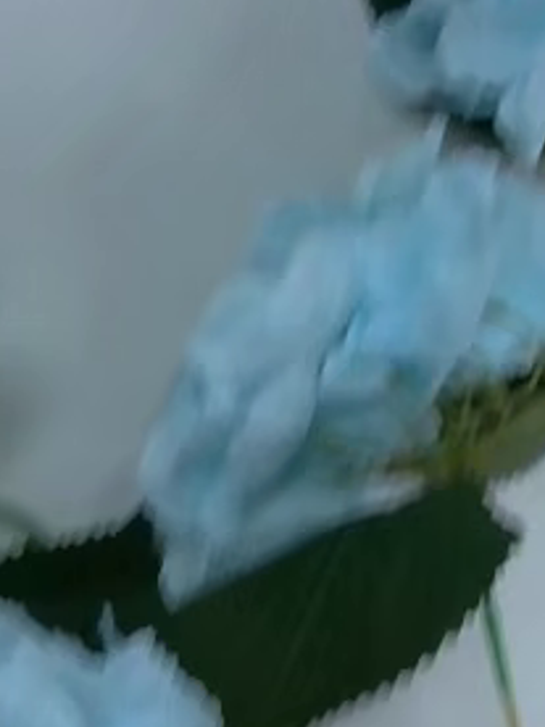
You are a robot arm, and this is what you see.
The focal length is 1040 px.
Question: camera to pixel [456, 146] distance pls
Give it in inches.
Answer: 15.0in

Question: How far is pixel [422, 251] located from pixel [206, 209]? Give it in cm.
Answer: 9.7cm

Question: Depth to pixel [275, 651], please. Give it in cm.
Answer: 22.1cm

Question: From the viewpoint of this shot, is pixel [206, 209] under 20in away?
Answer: Yes

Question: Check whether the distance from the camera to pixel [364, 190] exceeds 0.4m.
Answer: No

